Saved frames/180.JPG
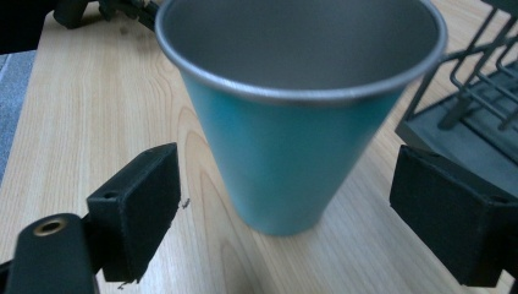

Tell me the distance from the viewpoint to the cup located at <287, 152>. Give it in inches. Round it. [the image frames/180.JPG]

Depth: 3in.

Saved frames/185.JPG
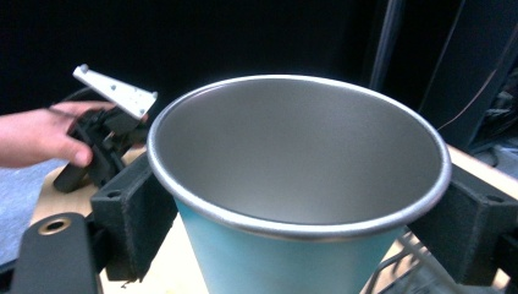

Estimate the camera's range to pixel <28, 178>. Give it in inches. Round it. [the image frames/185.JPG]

Pixel <28, 178> sits about 49in away.

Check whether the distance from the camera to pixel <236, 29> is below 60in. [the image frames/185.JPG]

yes

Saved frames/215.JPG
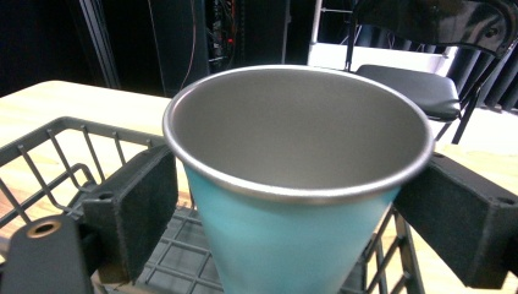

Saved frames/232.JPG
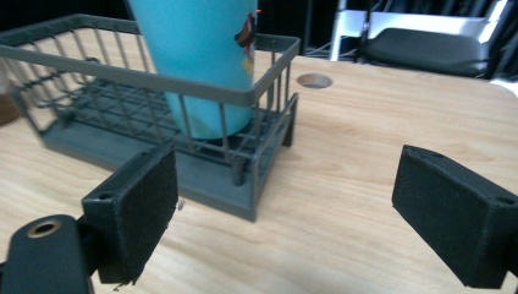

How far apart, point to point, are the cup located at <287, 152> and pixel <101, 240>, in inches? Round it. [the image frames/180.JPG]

2in or so.

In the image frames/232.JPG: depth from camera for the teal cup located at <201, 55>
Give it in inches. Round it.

Its depth is about 6in.

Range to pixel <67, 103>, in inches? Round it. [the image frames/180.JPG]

Approximately 9in.

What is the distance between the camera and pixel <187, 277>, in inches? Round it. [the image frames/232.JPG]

Around 6in.

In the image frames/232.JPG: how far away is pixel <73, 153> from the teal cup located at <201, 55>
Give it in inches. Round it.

They're about 7in apart.

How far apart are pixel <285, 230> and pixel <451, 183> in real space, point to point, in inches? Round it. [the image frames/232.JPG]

About 5in, straight-line.

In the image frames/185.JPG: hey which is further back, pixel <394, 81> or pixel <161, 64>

Looks like pixel <394, 81>.

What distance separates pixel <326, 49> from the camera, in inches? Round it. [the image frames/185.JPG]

Roughly 53in from the viewpoint.

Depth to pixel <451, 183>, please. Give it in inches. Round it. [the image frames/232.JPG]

About 3in.

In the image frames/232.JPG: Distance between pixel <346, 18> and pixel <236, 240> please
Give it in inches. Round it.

Straight line: 71in.

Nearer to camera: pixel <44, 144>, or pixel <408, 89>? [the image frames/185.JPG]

Pixel <44, 144>, by the look of it.

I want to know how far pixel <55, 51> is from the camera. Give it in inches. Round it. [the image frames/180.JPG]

I'd say 11in.

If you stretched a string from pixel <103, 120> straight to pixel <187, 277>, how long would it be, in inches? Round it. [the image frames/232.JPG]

About 7in apart.

